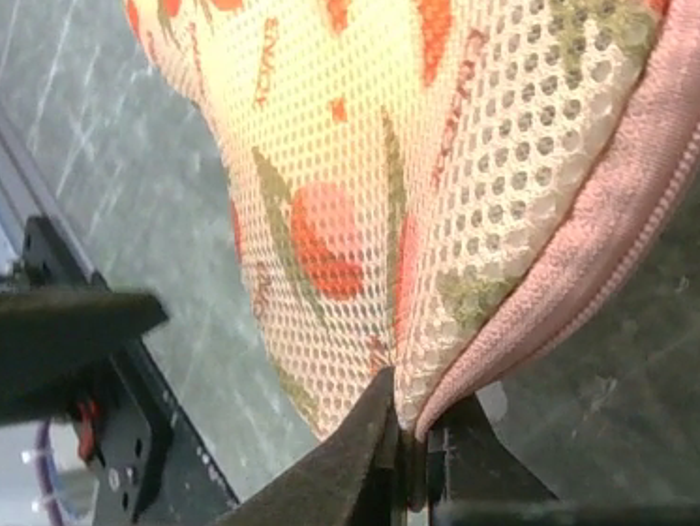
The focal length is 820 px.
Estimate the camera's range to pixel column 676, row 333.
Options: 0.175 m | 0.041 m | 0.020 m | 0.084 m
0.175 m
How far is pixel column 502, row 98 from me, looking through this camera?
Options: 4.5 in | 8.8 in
4.5 in
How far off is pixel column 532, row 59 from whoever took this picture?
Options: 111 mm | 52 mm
111 mm
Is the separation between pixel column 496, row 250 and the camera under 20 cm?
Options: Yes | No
Yes
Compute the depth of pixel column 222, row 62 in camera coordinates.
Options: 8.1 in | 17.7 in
8.1 in
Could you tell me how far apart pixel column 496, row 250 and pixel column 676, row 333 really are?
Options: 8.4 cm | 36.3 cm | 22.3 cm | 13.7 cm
8.4 cm
